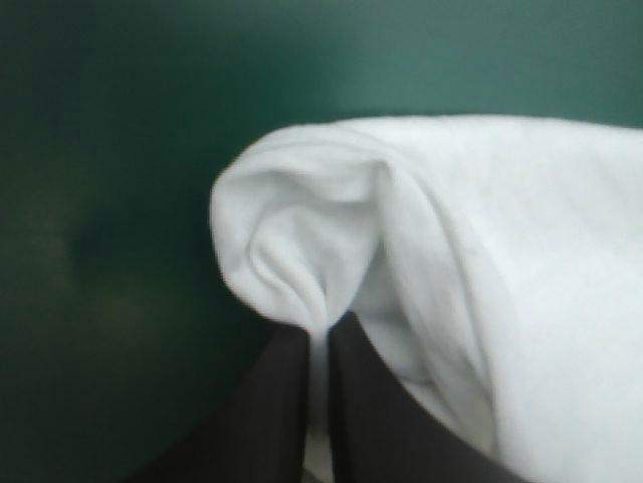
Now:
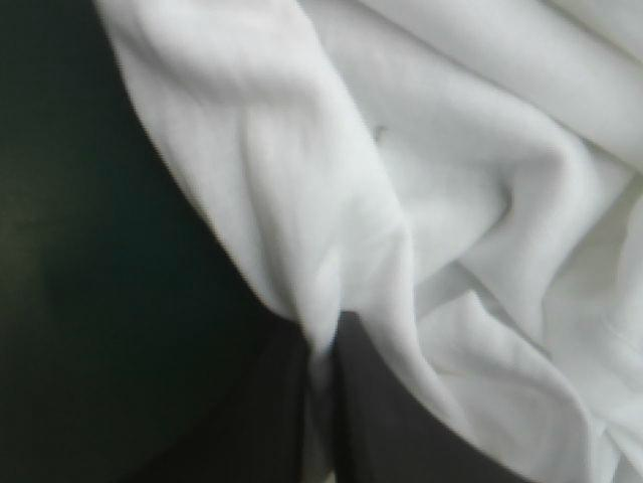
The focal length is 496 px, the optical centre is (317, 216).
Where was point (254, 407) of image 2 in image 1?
on the gripper
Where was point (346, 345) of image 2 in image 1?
on the gripper
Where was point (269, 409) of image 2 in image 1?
on the gripper
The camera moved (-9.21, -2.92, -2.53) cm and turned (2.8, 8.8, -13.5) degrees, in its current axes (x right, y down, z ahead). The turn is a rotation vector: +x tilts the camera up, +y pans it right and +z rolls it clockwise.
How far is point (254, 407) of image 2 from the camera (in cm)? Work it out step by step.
Same point in image 1: it moves with the camera, so can't triangulate
Depth ≈ 7.7 cm
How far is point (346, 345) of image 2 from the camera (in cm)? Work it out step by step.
Same point in image 1: it moves with the camera, so can't triangulate
Depth ≈ 9.7 cm
